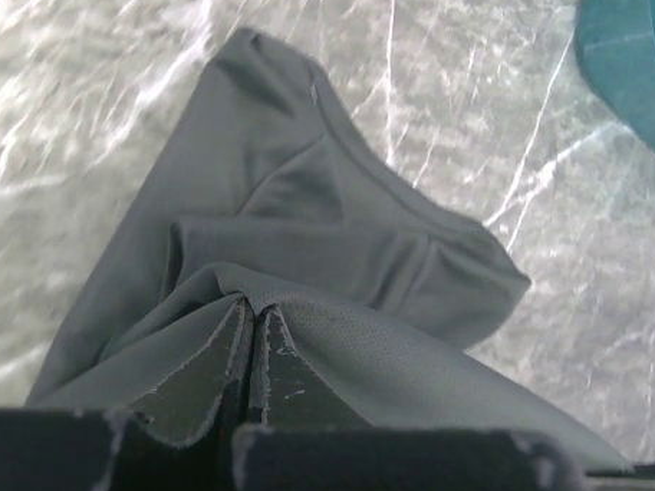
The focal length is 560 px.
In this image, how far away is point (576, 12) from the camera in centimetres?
40.0

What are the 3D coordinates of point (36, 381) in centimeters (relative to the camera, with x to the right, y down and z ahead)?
(-13.2, 6.2, 24.4)

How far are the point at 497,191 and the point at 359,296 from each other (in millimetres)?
129

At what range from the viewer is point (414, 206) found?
34.5cm

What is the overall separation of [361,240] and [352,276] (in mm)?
21

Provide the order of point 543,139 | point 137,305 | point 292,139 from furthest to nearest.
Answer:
point 543,139 → point 292,139 → point 137,305

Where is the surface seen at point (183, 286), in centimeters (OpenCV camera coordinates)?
(-6.9, 1.9, 26.3)

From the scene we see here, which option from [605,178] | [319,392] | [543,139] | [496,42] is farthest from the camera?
[605,178]

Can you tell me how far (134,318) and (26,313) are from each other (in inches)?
1.86

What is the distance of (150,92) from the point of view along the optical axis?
0.254 metres

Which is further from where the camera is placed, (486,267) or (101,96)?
(486,267)

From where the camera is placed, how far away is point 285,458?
32 millimetres

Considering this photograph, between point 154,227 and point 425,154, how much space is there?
0.172 metres

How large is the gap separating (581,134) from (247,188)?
0.268 m

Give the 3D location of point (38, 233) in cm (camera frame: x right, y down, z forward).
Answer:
(-12.7, -0.5, 23.7)

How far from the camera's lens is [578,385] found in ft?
1.537

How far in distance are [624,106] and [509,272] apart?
15.2 cm

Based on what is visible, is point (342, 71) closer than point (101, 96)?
No

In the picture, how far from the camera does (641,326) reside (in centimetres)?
50.5

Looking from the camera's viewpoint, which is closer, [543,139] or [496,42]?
[496,42]

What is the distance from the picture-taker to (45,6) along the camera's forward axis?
0.741 feet

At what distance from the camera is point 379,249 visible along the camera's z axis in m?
0.330

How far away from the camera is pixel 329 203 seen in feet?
1.016
